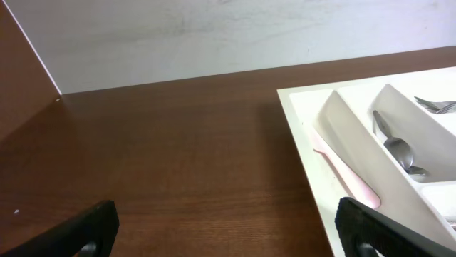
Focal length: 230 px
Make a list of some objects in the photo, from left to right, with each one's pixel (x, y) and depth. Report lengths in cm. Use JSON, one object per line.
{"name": "white cutlery tray", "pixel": [340, 113], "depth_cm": 35.4}
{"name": "pink plastic spatula", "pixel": [363, 193], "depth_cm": 26.9}
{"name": "metal spoon", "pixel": [398, 148], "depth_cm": 29.1}
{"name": "metal spoon", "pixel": [414, 170], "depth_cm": 28.3}
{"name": "metal fork", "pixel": [441, 107], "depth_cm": 36.4}

